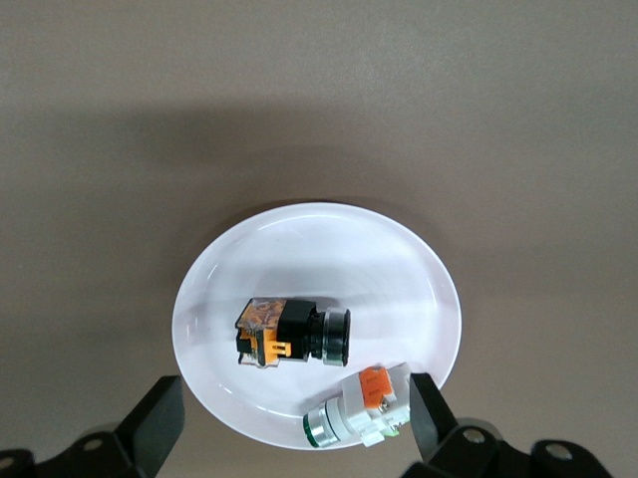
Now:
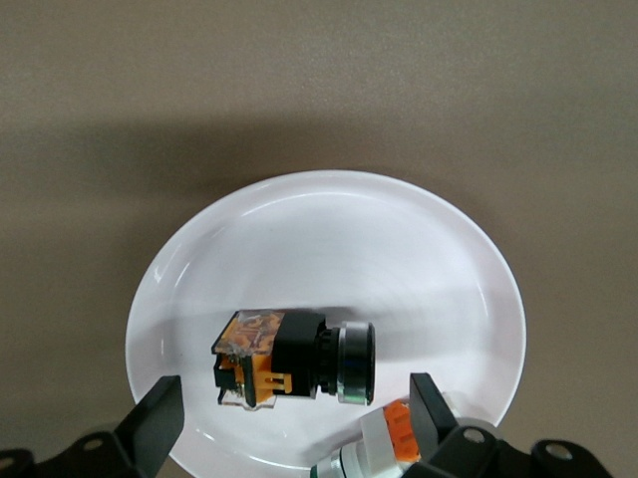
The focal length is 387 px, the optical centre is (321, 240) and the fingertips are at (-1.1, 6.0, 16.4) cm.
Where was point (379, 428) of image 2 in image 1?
[355, 387]
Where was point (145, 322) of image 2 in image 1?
[184, 305]
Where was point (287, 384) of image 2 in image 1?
[287, 350]
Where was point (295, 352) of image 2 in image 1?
[293, 328]
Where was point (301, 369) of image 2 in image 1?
[297, 340]
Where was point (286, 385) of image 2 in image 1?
[287, 351]
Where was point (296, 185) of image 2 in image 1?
[297, 210]
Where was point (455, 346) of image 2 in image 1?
[411, 324]
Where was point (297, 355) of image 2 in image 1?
[295, 330]
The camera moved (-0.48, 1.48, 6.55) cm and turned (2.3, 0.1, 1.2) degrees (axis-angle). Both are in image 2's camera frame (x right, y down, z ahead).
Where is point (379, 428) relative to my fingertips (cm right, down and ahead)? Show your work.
Match in image 1: (355, 387)
Lens distortion: small
Without the rotation = (355, 387) rotated by (-2.3, -0.1, -1.2) degrees = (358, 404)
Shift in y = 404 − 428 = -24 px
Pixels from centre = 404 − 240 = 164 px
Depth = (focal length × move down − pixels from centre × move ahead) ÷ shift = (387 × 1.48 − 164 × 6.55) ÷ (-24) = (572.76 − 1074.2) ÷ (-24) = -501.44 ÷ (-24) = 20.9 cm
Right of the camera = (x − centre x) × depth ÷ focal length = (379 − 321) × 20.9 ÷ 387 = 3.1 cm
Down from the camera = (y − centre y) × depth ÷ focal length = (428 − 240) × 20.9 ÷ 387 = 10.2 cm
Offset = (right, down, depth) − fingertips = (3.1, 10.2, 20.9) − (-1.1, 6.0, 16.4) = (4.2, 4.2, 4.5) cm
Would the fingertips close on that exact spot? no
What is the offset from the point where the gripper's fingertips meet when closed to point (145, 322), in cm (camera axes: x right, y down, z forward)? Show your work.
Match in image 1: (184, 305)
Lens distortion: small
Without the rotation = (184, 305) rotated by (-2.3, -0.1, -1.2) degrees = (184, 324)
Shift in x = 184 − 145 = 39 px
Pixels from centre = 184 − 321 = -137 px
Depth = (focal length × move right − pixels from centre × move ahead) ÷ shift = (387 × (-0.48) − (-137) × 6.55) ÷ 39 = (-185.76 − (-897.35)) ÷ 39 = 711.59 ÷ 39 = 18.2 cm
Right of the camera = (x − centre x) × depth ÷ focal length = (145 − 321) × 18.2 ÷ 387 = -8.3 cm
Down from the camera = (y − centre y) × depth ÷ focal length = (322 − 240) × 18.2 ÷ 387 = 3.9 cm
Offset = (right, down, depth) − fingertips = (-8.3, 3.9, 18.2) − (-1.1, 6.0, 16.4) = (-7.2, -2.1, 1.8) cm
Would the fingertips close on that exact spot? no
